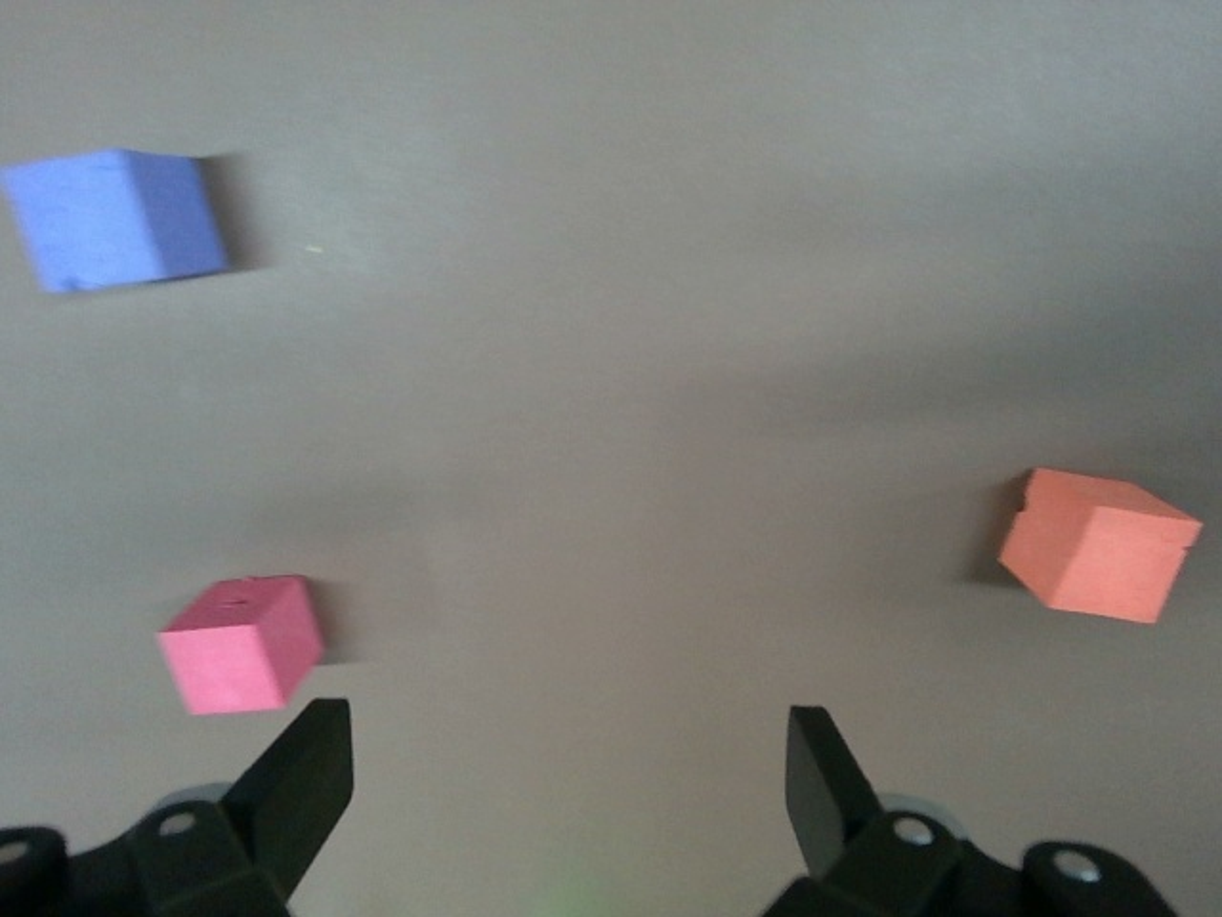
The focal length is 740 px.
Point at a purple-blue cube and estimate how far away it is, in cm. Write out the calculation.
Pixel: (107, 218)
Edges: (103, 152), (123, 284)
Size in pixels = √((123 − 103)² + (284 − 152)²) = 134 px
Actual size ≈ 5.9 cm
Distance = focal length × actual size / size in pixels = 740 × 5.9 / 134 = 32.6 cm
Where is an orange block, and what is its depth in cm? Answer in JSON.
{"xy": [1096, 545], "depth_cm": 38.5}
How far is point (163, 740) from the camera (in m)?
0.527
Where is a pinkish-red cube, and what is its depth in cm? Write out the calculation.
Pixel: (239, 650)
Edges: (232, 582), (249, 709)
Size in pixels = √((249 − 232)² + (709 − 582)²) = 128 px
Actual size ≈ 8.0 cm
Distance = focal length × actual size / size in pixels = 740 × 8.0 / 128 = 46.2 cm
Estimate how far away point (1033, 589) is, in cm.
41.5
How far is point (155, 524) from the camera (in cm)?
46.7
